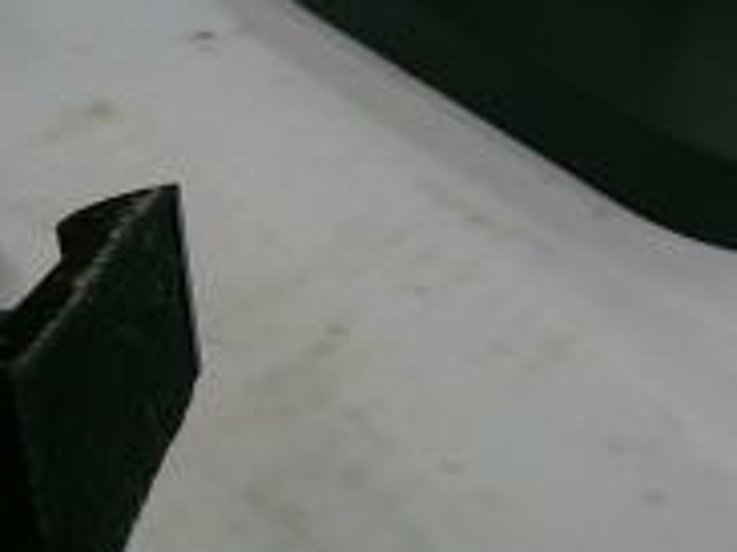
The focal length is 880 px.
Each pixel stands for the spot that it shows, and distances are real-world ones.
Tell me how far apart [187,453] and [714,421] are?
12.1 cm

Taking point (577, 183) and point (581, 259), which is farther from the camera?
point (577, 183)

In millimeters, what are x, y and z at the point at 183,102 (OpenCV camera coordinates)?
(-60, -56, 291)

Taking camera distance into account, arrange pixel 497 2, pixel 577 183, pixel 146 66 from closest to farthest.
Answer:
pixel 577 183, pixel 146 66, pixel 497 2

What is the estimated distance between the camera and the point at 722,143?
266 millimetres

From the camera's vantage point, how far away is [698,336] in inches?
8.49

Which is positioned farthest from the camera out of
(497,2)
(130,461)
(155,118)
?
(497,2)

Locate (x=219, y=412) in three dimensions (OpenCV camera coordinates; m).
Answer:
(-0.034, 0.032, 0.207)

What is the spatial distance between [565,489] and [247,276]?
0.100 m

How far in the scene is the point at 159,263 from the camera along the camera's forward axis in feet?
0.331

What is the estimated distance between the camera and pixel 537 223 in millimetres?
245

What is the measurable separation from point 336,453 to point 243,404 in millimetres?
26

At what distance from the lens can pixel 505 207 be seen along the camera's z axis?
251 mm

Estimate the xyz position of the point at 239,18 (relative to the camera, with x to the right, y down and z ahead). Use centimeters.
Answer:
(-4.7, -9.5, 32.6)

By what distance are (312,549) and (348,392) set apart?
0.040 metres

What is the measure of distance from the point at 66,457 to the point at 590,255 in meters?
0.181

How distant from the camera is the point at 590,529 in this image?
0.598 feet

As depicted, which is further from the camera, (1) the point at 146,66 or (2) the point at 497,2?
(2) the point at 497,2

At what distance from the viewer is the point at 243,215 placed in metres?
0.253

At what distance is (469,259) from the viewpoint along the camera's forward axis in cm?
23.7

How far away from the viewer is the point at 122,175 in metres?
0.267

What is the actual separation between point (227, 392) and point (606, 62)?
0.177 meters

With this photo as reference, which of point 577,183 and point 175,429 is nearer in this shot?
point 175,429
